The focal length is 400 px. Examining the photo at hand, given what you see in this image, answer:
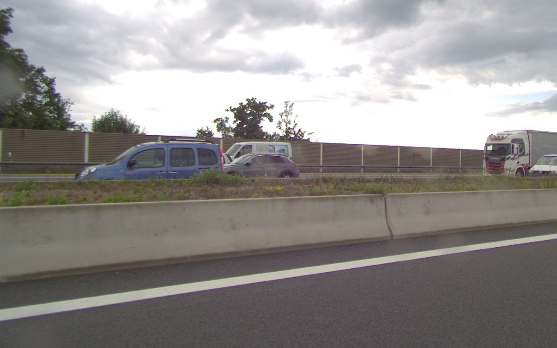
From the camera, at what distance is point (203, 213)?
6.06 metres

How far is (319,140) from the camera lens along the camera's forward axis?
1536 inches

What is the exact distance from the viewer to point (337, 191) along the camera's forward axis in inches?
323

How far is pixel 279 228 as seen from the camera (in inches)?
260

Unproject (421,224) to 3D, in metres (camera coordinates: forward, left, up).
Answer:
(7.88, -2.84, -0.97)

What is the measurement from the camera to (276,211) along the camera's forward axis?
6584 millimetres

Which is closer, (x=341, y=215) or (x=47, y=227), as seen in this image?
(x=47, y=227)

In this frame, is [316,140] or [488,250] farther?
[316,140]

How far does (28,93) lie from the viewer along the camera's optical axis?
3544 cm

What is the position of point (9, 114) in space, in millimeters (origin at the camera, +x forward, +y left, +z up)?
(31393, 19795, 4319)

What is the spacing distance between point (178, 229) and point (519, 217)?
7961 mm

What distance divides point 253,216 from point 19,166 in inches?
1084

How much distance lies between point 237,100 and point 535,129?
26.5 m

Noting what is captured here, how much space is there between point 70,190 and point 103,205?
2.42 meters

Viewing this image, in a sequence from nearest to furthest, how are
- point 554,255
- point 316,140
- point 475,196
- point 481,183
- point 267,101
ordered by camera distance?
point 554,255, point 475,196, point 481,183, point 316,140, point 267,101

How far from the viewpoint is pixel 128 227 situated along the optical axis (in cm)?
563

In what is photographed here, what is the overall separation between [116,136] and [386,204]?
90.3 feet

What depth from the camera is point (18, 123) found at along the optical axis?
96.2ft

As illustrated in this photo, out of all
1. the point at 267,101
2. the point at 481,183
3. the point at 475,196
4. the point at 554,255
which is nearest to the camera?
the point at 554,255

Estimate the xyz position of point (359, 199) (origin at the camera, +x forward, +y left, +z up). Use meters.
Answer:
(7.39, -1.50, -0.45)

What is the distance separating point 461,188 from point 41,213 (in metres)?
7.74

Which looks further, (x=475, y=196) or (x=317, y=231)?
(x=475, y=196)

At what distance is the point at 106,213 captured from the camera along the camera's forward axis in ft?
18.1
